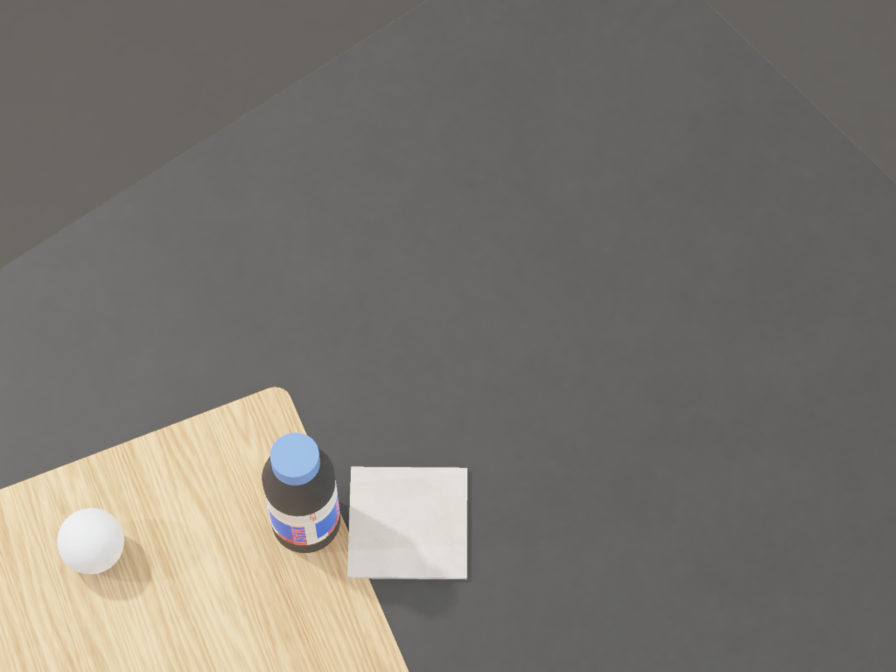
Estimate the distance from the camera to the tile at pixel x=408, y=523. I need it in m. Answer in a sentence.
Measured from the camera, the tile at pixel x=408, y=523 is 1.25 m away.
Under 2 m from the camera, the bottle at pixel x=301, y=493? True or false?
True
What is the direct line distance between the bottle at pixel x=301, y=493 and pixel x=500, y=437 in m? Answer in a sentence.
From the bottle at pixel x=301, y=493 to pixel x=500, y=437 it is 0.17 m.
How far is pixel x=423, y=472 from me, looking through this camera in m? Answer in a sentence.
The camera sees pixel x=423, y=472 at a depth of 1.27 m.
